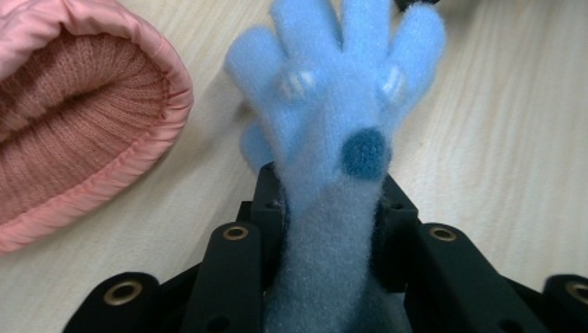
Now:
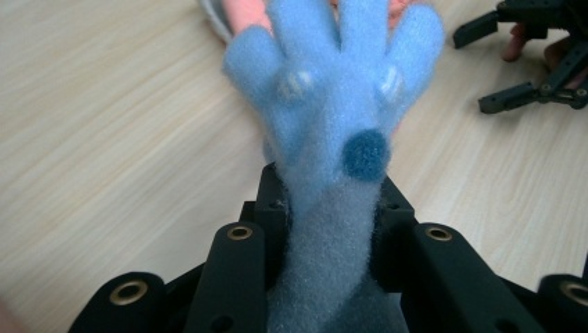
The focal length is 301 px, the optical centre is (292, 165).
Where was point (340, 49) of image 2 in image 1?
moved
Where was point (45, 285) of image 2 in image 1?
out of view
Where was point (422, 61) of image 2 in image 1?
moved
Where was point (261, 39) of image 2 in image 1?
moved
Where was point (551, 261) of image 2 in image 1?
hidden
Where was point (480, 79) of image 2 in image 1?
out of view
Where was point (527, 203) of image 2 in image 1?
[511, 178]
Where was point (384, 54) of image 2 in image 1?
moved
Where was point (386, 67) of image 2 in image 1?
moved
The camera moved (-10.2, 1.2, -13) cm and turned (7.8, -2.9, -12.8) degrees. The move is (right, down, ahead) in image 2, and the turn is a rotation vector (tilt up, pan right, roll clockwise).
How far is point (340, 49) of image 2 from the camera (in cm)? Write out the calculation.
Match in image 1: it moved, so can't triangulate
Estimated depth ≈ 9.2 cm
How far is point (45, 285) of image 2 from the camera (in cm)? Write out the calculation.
Match in image 1: out of view, so can't triangulate
Estimated depth ≈ 18.2 cm
